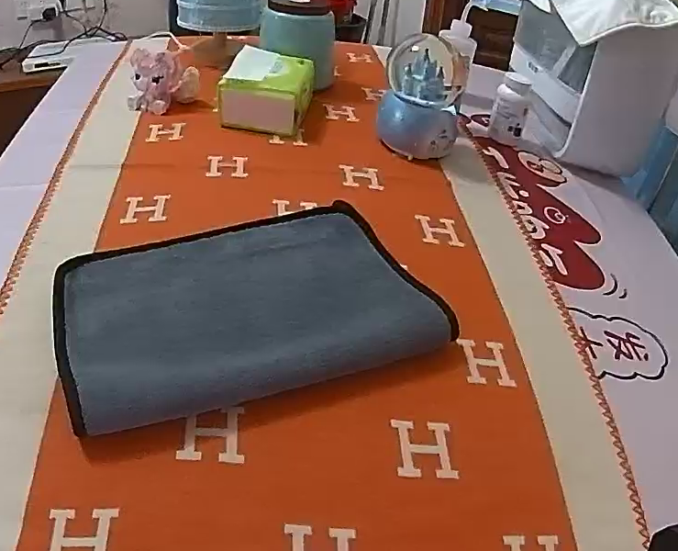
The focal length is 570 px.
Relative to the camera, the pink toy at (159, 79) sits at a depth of 692 mm.
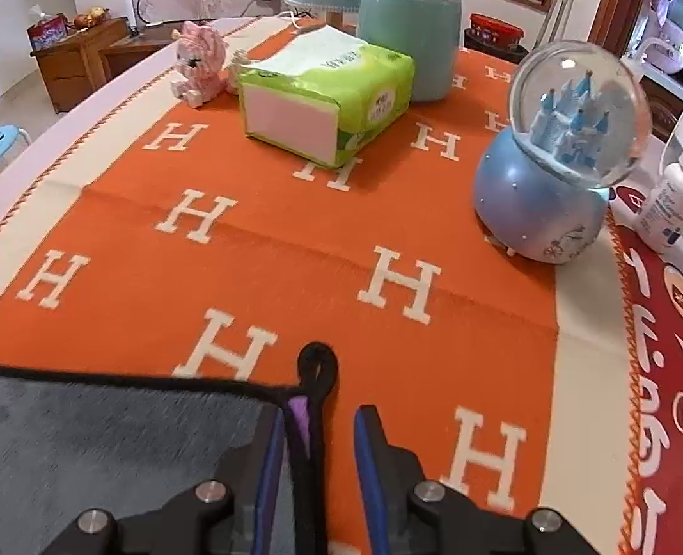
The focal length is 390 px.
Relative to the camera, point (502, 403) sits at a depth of 194 mm.
